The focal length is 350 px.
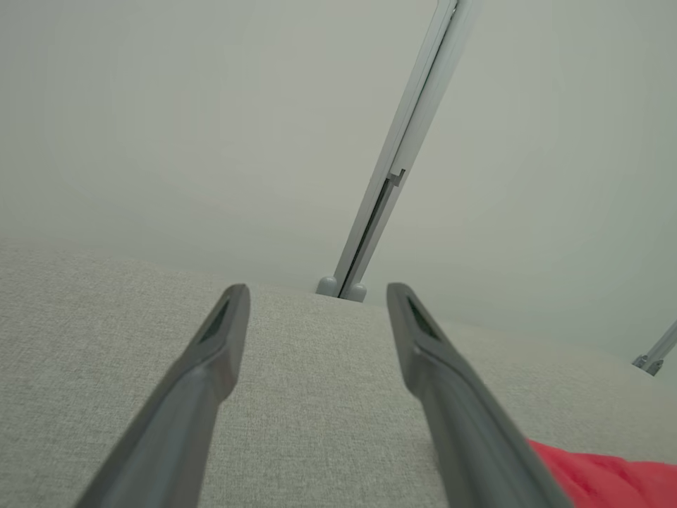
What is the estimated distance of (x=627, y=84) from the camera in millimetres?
688

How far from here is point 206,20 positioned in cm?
53.3

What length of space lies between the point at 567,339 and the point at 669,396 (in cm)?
49.2

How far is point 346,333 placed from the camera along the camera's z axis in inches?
14.04

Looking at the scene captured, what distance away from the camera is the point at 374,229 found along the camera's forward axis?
742mm

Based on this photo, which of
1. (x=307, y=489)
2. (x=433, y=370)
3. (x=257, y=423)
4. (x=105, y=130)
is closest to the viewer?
(x=433, y=370)

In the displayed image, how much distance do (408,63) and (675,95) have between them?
0.580 meters

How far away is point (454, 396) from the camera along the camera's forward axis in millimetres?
69

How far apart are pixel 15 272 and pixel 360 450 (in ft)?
1.056

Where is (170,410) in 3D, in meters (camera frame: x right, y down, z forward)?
(-0.032, 0.030, 0.062)

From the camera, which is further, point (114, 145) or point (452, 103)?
point (452, 103)

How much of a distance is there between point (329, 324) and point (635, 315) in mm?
1053

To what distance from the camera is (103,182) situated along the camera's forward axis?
1.985ft

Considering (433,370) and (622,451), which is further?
(622,451)

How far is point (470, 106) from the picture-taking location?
662 millimetres

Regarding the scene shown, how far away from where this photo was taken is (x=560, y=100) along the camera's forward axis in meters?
0.682

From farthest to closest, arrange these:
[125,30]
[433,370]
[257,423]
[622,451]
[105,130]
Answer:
1. [105,130]
2. [125,30]
3. [622,451]
4. [257,423]
5. [433,370]

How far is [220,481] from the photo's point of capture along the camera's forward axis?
0.584 feet

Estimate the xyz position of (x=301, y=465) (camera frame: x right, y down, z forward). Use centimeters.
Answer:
(-2.2, 12.8, 20.2)

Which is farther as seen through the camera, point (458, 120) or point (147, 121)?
point (458, 120)

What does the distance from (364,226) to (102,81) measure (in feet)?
1.716

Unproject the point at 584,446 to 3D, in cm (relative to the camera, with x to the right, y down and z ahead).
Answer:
(22.3, 17.4, 30.5)

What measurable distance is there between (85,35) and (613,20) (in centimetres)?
89.3
